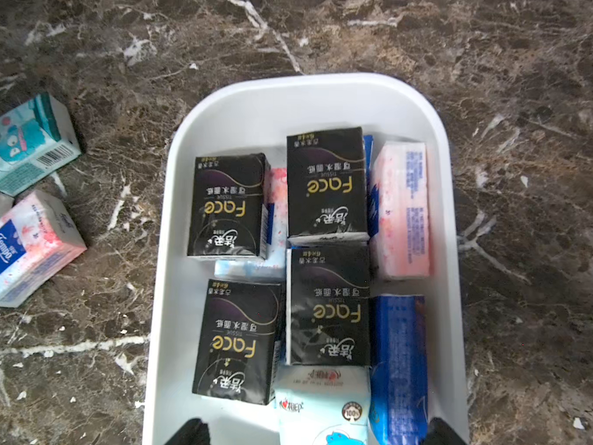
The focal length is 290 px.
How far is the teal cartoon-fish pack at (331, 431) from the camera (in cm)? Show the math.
True span ≈ 5.0 cm
Edge pixels: (279, 431), (369, 432)
Span in pixels = √((369 - 279)² + (432 - 431)²) = 90 px
Depth = focal length × true span / span in pixels = 290 × 5.0 / 90 = 16.1 cm
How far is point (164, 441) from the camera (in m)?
0.158
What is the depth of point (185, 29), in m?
0.273
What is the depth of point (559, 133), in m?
0.222
